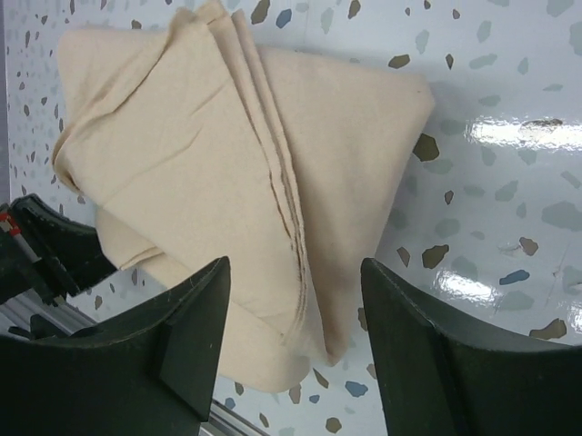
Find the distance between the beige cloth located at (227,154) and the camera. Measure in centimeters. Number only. 21
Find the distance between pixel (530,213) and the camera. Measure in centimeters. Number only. 20
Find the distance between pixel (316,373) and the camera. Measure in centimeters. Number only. 29
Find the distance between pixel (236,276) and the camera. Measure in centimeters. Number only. 21
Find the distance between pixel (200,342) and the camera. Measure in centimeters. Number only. 10
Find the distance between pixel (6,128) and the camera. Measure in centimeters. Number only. 59
